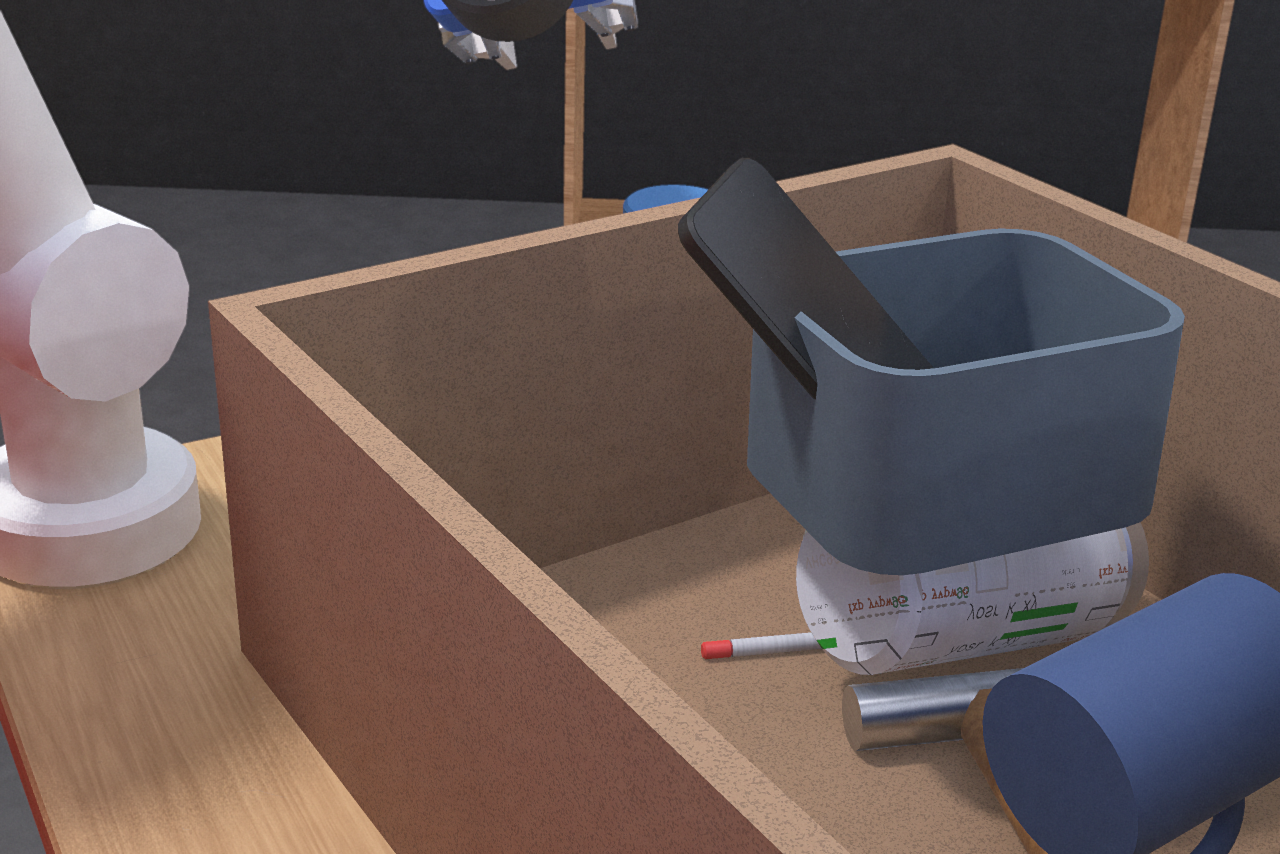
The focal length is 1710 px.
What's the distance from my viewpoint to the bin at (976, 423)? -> I'd estimate 62.1 cm.
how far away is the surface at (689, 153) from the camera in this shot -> Close to 361.9 cm.
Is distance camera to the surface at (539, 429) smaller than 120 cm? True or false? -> True
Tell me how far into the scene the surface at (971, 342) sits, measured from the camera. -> I'd say 75.2 cm.
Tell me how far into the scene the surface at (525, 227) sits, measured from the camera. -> Somewhere near 354.9 cm.
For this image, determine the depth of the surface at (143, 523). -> Its depth is about 79.8 cm.
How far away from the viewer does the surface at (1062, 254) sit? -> It's about 72.0 cm away.
